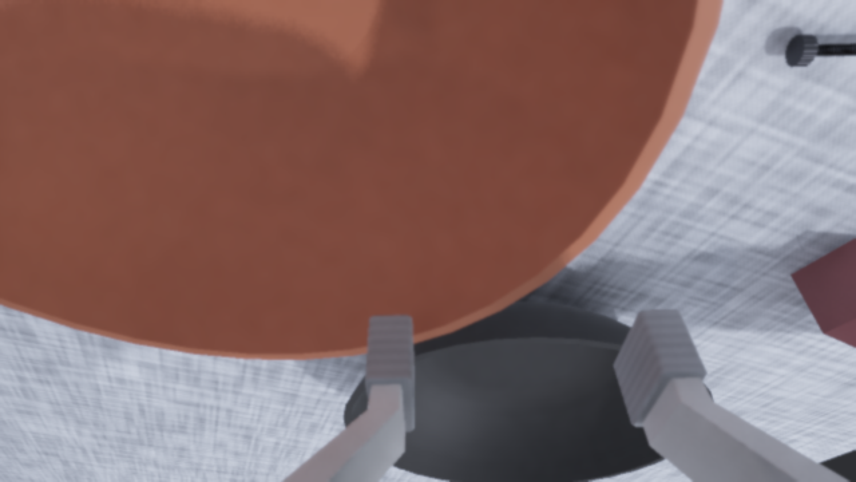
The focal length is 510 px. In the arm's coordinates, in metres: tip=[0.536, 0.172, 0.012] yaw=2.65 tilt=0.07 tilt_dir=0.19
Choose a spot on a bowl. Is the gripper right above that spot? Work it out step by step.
Bowl: pixel (520, 400)
Going straight down, the gripper lands at: (501, 164)
Error right in the picture ≈ 0.024 m
Error up in the picture ≈ -0.146 m
Picture right, in the arm's axes = (cos(yaw), sin(yaw)) = (cos(2.65), sin(2.65)) = (-0.882, 0.472)
Picture up, in the arm's axes = (-sin(yaw), cos(yaw)) = (-0.472, -0.882)
Move = error right × picture right + error up × picture up = 0.024 × (-0.882, 0.472) + (-0.146) × (-0.472, -0.882) = (0.048, 0.140) m
New position = tip + move = (0.536, 0.172) + (0.048, 0.140) = (0.584, 0.312) m
Length of the move = √(0.048² + 0.140²) = 0.148 m
Lined up (within 0.02 m)? 0.148 ≥ 0.02, so no
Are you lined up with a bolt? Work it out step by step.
Bolt: pixel (809, 48)
Going straight down, the gripper lands at: (501, 164)
Error right in the picture ≈ 0.065 m
Error up in the picture ≈ 0.039 m
Picture right, in the arm's axes = (cos(yaw), sin(yaw)) = (cos(2.65), sin(2.65)) = (-0.882, 0.472)
Picture up, in the arm's axes = (-sin(yaw), cos(yaw)) = (-0.472, -0.882)
Move = error right × picture right + error up × picture up = 0.065 × (-0.882, 0.472) + 0.039 × (-0.472, -0.882) = (-0.076, -0.004) m
New position = tip + move = (0.536, 0.172) + (-0.076, -0.004) = (0.460, 0.168) m
Length of the move = √((-0.076)² + (-0.004)²) = 0.076 m
Lined up (within 0.02 m)? 0.076 ≥ 0.02, so no
